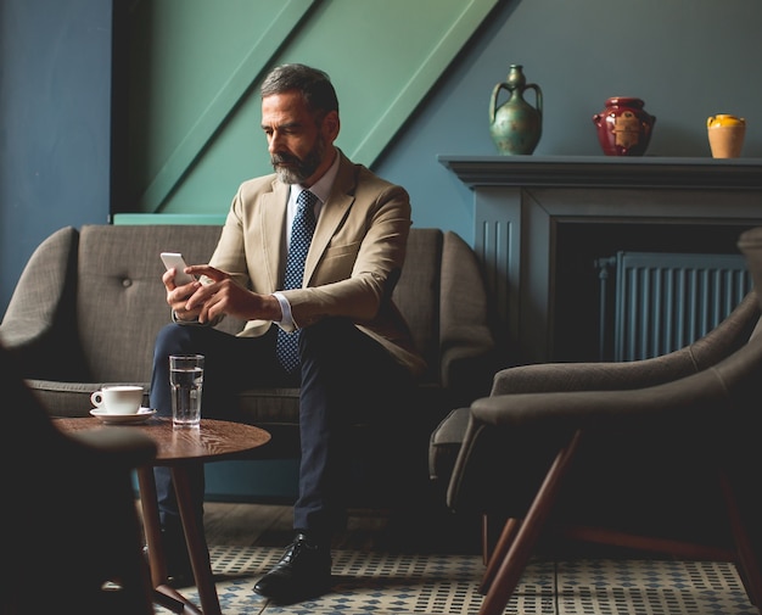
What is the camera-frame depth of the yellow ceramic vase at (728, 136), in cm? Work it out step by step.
Opposite edges: (726, 113), (726, 158)
Real size parallel to the image plane ≈ 13.3 cm
Size in pixels = 158 − 113 = 45 px
Focal length ≈ 1050 px
Distance from the camera = focal length × real size ÷ size in pixels = 1050 × 13.3 ÷ 45 = 310.3 cm
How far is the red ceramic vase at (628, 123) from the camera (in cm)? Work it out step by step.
Opposite edges: (592, 120), (655, 120)
Real size parallel to the image plane ≈ 18.8 cm
Size in pixels = 655 − 592 = 63 px
Distance from the camera = focal length × real size ÷ size in pixels = 1050 × 18.8 ÷ 63 = 313.3 cm
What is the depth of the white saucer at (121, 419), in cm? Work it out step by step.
Opposite edges: (90, 415), (154, 413)
Real size parallel to the image plane ≈ 12.2 cm
Size in pixels = √((154 − 90)² + (415 − 413)²) = 64 px
Distance from the camera = focal length × real size ÷ size in pixels = 1050 × 12.2 ÷ 64 = 200.2 cm
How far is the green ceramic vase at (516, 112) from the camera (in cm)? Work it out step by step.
Opposite edges: (515, 64), (515, 155)
Real size parallel to the image plane ≈ 27.3 cm
Size in pixels = 155 − 64 = 91 px
Distance from the camera = focal length × real size ÷ size in pixels = 1050 × 27.3 ÷ 91 = 315.0 cm
